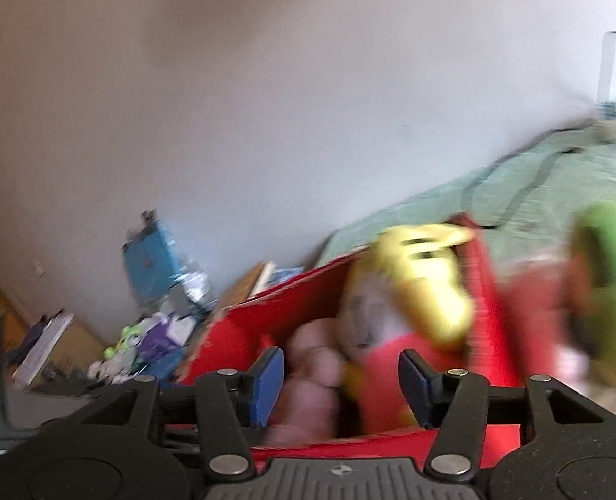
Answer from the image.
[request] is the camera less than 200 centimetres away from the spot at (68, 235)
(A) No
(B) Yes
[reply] B
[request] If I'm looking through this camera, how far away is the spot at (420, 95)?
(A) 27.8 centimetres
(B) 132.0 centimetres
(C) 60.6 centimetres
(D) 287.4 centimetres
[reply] C
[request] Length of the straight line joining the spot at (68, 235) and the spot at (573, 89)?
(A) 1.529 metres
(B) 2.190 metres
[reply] A
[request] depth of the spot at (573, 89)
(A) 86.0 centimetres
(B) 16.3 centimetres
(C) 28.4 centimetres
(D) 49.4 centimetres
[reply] D
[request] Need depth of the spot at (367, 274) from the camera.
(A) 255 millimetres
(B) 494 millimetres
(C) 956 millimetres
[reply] A
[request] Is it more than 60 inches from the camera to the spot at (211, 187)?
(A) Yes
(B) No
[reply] B
